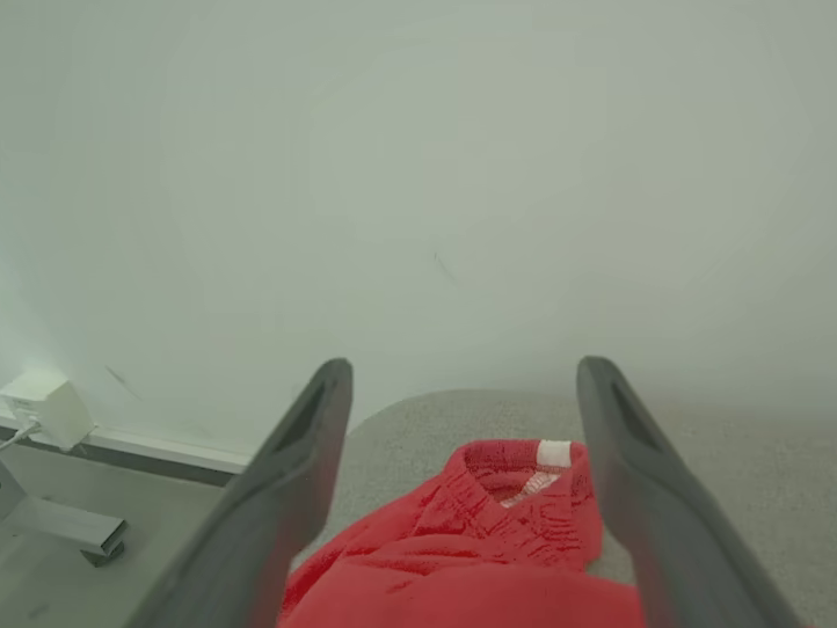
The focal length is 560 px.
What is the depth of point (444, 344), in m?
0.498
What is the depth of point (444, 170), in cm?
42.0
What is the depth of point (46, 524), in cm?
66.1
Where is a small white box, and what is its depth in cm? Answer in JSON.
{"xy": [43, 401], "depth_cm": 70.4}
